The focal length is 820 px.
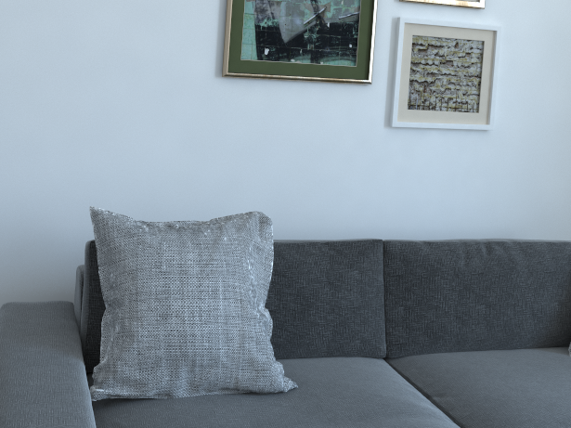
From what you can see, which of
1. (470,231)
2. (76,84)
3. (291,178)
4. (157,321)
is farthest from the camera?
(470,231)

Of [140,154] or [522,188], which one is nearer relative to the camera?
[140,154]

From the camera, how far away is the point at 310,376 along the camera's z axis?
2.44 metres

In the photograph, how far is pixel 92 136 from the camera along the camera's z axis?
2714 millimetres

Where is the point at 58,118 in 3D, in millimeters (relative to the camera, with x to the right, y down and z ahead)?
(-743, -312, 2668)

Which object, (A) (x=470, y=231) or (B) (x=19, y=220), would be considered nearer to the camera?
(B) (x=19, y=220)

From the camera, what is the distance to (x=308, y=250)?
2.64 m

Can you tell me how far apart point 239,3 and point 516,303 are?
1.39 metres

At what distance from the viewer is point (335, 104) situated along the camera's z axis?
295 cm

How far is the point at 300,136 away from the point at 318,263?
0.53m

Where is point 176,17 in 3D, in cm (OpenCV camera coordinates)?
(-37, -66, 271)

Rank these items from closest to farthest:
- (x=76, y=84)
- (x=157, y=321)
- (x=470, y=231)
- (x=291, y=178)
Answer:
(x=157, y=321) → (x=76, y=84) → (x=291, y=178) → (x=470, y=231)

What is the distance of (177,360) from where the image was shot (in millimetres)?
2189

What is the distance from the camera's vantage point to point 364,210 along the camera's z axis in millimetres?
3064

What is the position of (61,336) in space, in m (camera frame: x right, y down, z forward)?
(-0.62, 0.33, 2.34)

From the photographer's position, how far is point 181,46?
108 inches

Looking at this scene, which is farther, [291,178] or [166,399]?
[291,178]

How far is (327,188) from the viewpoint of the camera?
3003mm

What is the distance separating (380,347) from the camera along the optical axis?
8.82 ft

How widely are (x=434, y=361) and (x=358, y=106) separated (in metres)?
0.93

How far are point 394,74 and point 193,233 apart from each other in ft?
3.55

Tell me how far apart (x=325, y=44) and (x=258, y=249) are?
874mm

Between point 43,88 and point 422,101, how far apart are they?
4.49 ft
